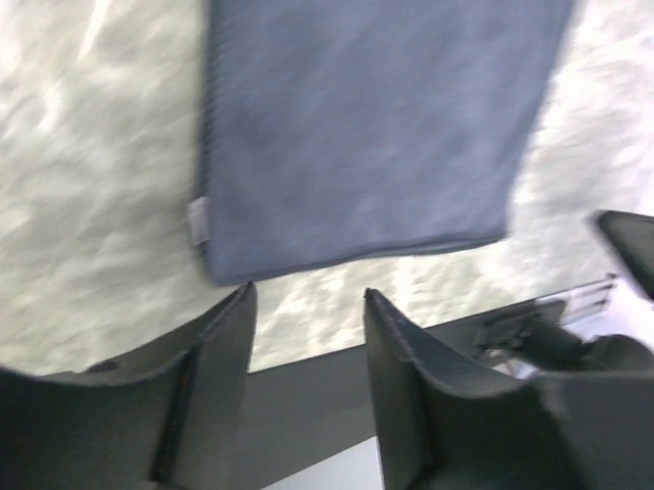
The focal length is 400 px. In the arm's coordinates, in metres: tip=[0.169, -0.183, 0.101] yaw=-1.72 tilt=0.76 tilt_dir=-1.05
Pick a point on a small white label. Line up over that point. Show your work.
Small white label: at (198, 208)
Spot straight below the gripper: (214, 220)
Error right in the picture: about -0.007 m
Error up in the picture: about 0.008 m
Picture right, in the arm's axes = (cos(yaw), sin(yaw)) = (cos(-1.72), sin(-1.72)) = (-0.149, -0.989)
Picture up, in the arm's axes = (-sin(yaw), cos(yaw)) = (0.989, -0.149)
Move = error right * picture right + error up * picture up = -0.007 * (-0.149, -0.989) + 0.008 * (0.989, -0.149) = (0.009, 0.006) m
New position = tip + move = (0.169, -0.183) + (0.009, 0.006) = (0.178, -0.177) m
Length of the move = sqrt(0.009^2 + 0.006^2) = 0.011 m
Lined up before the move (within 0.02 m)? 0.011 < 0.02, so yes
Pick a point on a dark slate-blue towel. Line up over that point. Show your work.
Dark slate-blue towel: at (369, 123)
Spot straight below the gripper: (214, 220)
Error right in the picture: about 0.102 m
Error up in the picture: about 0.045 m
Picture right, in the arm's axes = (cos(yaw), sin(yaw)) = (cos(-1.72), sin(-1.72)) = (-0.149, -0.989)
Picture up, in the arm's axes = (-sin(yaw), cos(yaw)) = (0.989, -0.149)
Move = error right * picture right + error up * picture up = 0.102 * (-0.149, -0.989) + 0.045 * (0.989, -0.149) = (0.029, -0.108) m
New position = tip + move = (0.169, -0.183) + (0.029, -0.108) = (0.198, -0.291) m
Length of the move = sqrt(0.029^2 + (-0.108)^2) = 0.112 m
Lined up before the move (within 0.02 m)? 0.112 >= 0.02, so no
